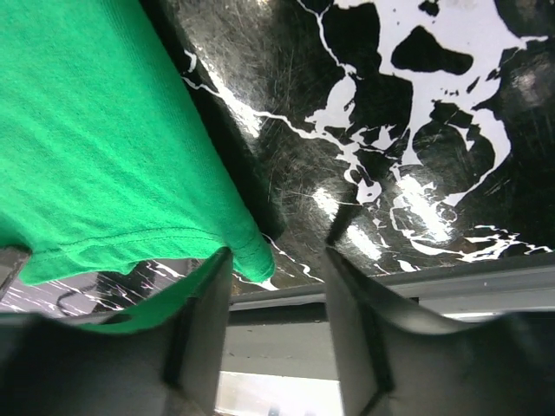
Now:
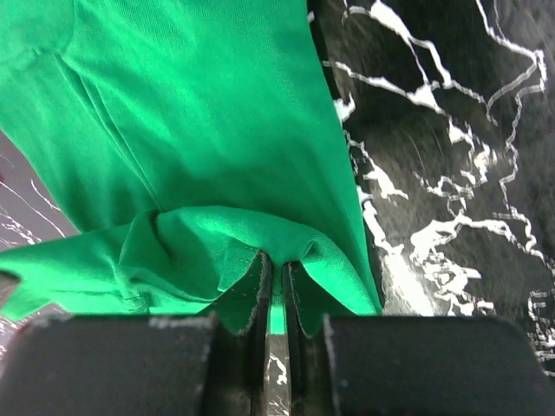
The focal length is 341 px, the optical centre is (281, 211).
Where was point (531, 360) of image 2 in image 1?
on the gripper
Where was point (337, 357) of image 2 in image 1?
on the gripper
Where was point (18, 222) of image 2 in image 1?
out of view
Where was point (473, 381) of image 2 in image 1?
on the gripper
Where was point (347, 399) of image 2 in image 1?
on the gripper
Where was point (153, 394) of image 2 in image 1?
on the gripper
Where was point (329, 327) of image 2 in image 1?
on the gripper
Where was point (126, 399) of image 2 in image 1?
on the gripper
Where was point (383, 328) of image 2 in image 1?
on the gripper
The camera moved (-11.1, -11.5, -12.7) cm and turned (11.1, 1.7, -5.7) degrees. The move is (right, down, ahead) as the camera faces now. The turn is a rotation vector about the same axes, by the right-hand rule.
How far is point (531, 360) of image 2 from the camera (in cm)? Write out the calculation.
In image 1: it moves with the camera, so can't triangulate
Depth by eye: about 3.1 cm
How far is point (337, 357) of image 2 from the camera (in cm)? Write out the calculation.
In image 1: it moves with the camera, so can't triangulate
Depth by eye: about 3.8 cm
